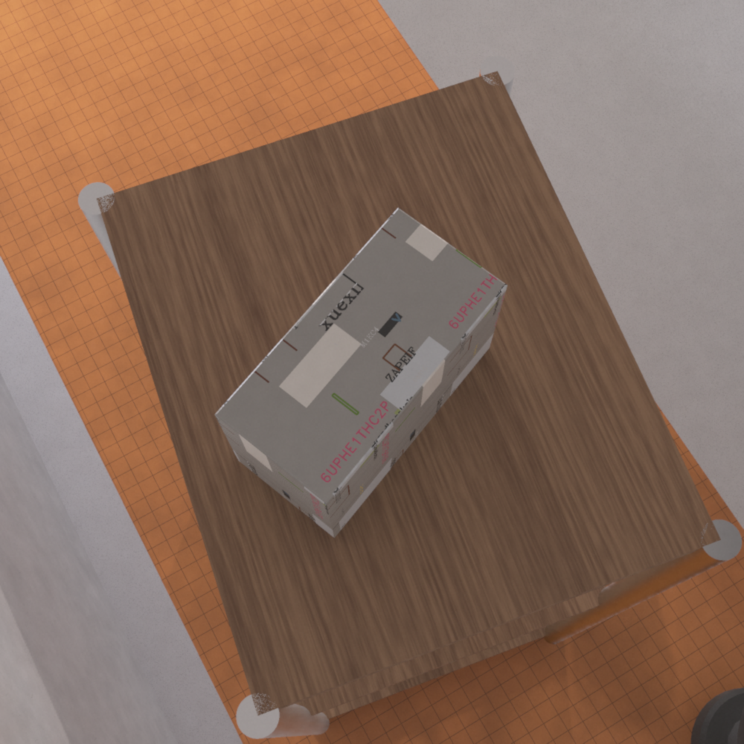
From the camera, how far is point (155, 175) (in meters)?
1.143

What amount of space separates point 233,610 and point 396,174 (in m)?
0.246

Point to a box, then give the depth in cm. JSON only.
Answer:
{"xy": [363, 370], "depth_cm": 44.3}

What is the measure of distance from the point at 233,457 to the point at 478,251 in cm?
16.8

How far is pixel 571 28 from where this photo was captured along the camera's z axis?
6.602 feet

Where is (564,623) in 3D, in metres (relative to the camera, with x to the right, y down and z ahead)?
(0.161, 0.210, 0.866)

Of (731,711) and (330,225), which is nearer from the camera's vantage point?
(330,225)

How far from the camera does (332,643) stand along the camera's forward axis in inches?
19.05

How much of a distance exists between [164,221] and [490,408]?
0.201m

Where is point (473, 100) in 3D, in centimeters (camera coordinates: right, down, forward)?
(5.7, -15.2, 58.0)

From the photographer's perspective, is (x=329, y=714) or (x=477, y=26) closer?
(x=329, y=714)

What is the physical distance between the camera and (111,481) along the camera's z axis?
1724 millimetres

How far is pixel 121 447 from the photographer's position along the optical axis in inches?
41.03

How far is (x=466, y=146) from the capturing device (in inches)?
22.45

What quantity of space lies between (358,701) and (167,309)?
0.533 meters

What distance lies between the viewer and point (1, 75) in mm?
1187

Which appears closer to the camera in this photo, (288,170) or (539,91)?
(288,170)

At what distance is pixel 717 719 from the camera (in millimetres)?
921
